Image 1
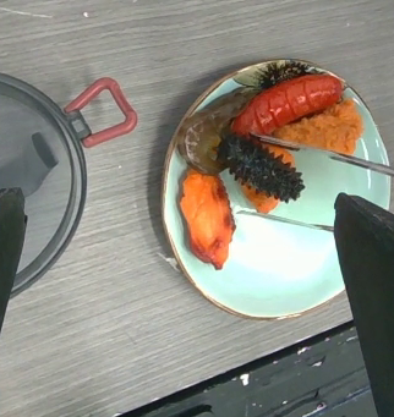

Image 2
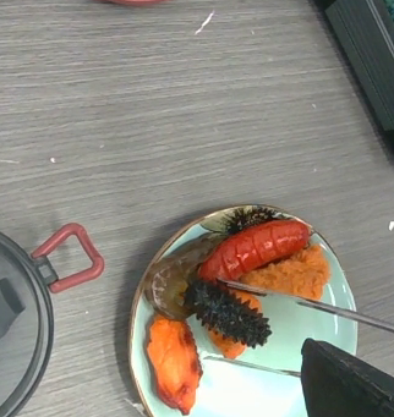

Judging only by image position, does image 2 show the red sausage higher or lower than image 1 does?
Lower

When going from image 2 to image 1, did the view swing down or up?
Down

